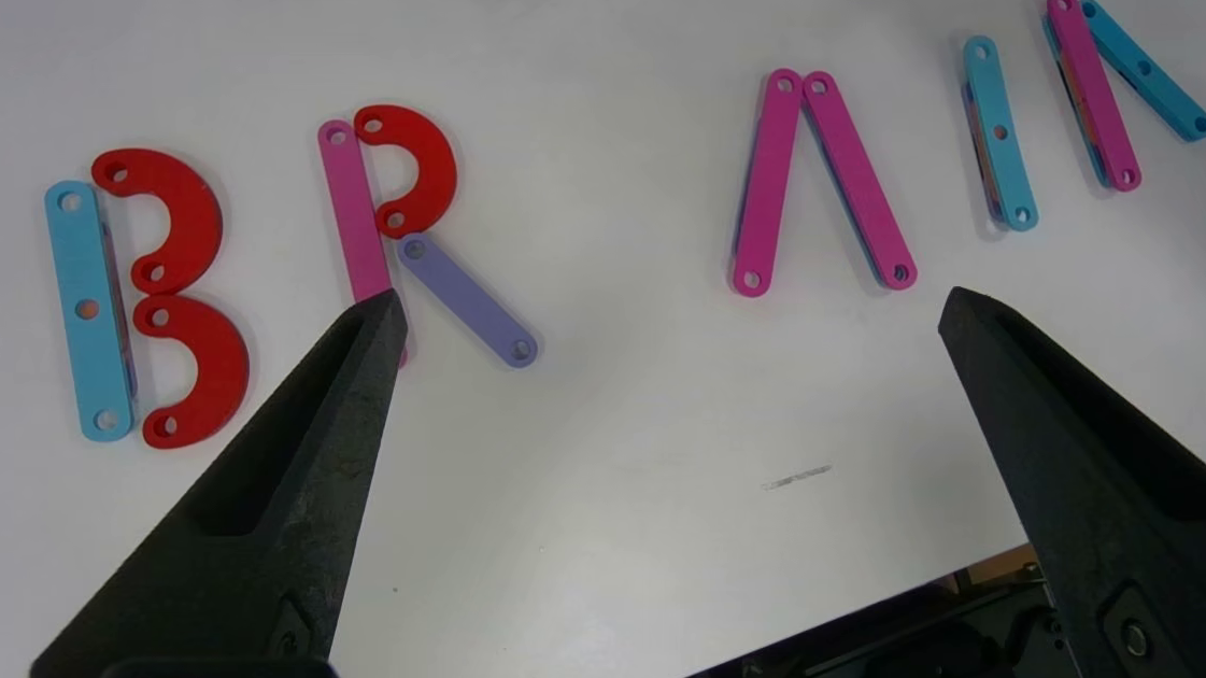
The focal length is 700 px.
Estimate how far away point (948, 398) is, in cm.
38.3
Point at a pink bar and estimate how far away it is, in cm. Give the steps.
Location: (870, 210)
Endpoints: (810, 73), (904, 288)
Size in pixels = sqrt((904 - 810)^2 + (288 - 73)^2) = 235 px
Physical size: about 13.2 cm
Depth = focal length * physical size / size in pixels = 700 * 13.2 / 235 = 39.3 cm
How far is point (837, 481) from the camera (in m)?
0.37
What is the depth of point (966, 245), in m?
0.40
